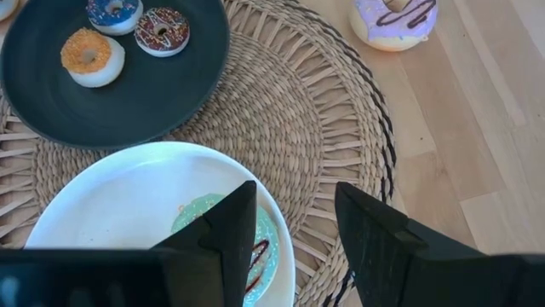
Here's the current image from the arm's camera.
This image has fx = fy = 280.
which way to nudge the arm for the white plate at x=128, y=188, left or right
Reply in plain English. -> Easy: left.
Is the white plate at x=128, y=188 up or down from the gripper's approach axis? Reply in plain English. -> Move the gripper down.
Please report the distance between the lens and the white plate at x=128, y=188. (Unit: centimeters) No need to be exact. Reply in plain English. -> Somewhere near 23 cm.
